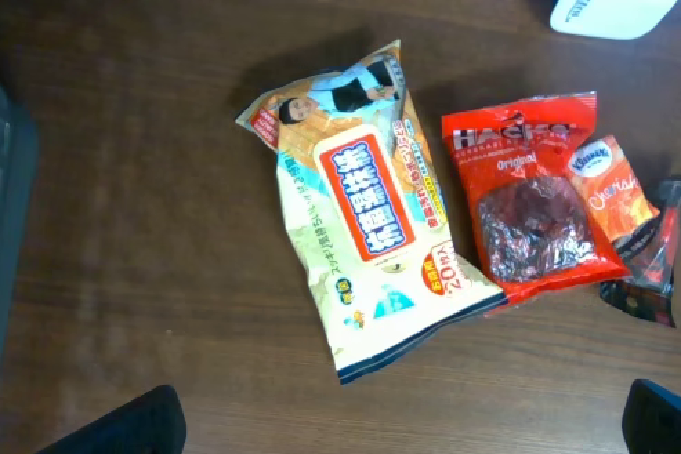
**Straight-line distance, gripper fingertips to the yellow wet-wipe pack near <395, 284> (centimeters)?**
23.3 centimeters

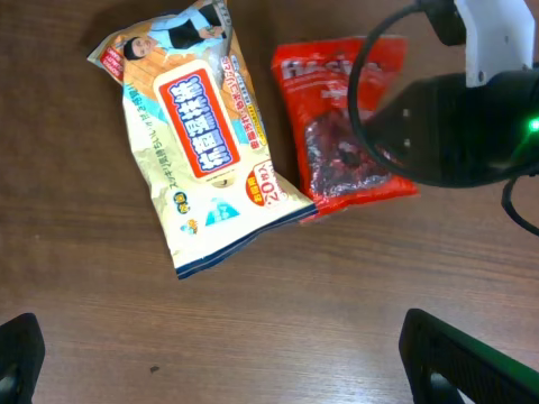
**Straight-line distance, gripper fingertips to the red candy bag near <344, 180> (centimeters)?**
25.4 centimeters

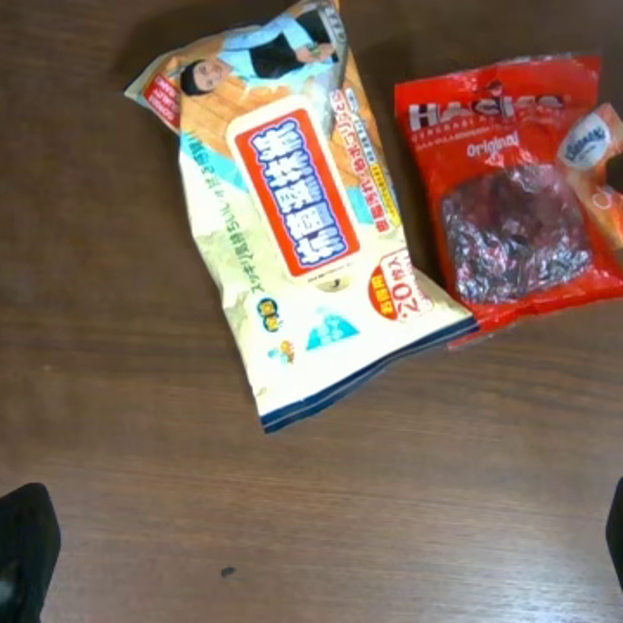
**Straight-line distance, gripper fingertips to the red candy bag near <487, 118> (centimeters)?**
28.2 centimeters

